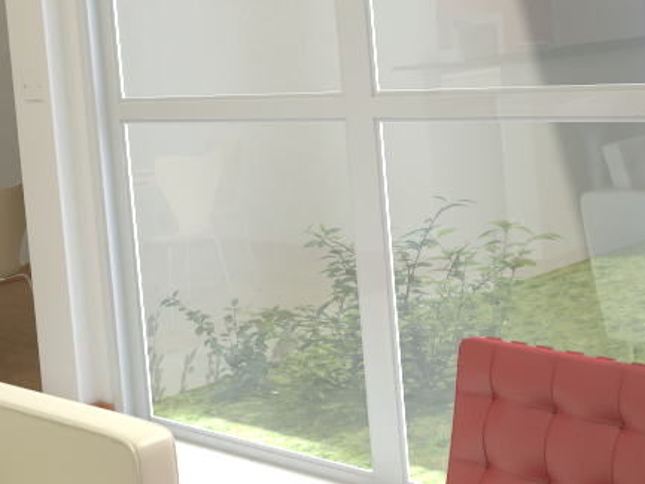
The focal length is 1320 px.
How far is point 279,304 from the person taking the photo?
4.50 m

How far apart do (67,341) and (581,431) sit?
2989 mm

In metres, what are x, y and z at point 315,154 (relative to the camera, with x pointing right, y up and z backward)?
(-0.02, 0.28, -4.25)

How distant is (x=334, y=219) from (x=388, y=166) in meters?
0.31

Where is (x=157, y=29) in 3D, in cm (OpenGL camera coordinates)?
(-60, 77, -471)

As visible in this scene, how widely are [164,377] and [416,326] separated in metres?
1.32

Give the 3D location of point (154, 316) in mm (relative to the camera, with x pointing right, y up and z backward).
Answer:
(-633, -276, -5012)

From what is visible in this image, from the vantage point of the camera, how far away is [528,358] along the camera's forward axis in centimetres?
269

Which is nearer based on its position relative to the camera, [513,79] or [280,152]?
[513,79]

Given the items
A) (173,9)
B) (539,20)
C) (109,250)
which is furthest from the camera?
(109,250)

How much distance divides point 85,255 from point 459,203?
6.06 feet

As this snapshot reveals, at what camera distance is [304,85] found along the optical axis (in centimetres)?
423

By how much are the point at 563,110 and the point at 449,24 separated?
459mm

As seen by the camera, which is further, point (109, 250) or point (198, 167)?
point (109, 250)

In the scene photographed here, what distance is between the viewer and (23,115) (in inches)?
202

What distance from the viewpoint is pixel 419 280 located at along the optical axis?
13.2 feet

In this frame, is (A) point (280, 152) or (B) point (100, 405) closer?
(A) point (280, 152)

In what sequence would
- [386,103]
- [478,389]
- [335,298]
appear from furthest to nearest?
[335,298]
[386,103]
[478,389]

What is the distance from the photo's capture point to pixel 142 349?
5.09 meters

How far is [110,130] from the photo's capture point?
4988 millimetres

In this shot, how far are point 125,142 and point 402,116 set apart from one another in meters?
1.41

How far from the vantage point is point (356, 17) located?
13.1 ft

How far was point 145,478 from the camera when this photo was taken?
2.57 metres
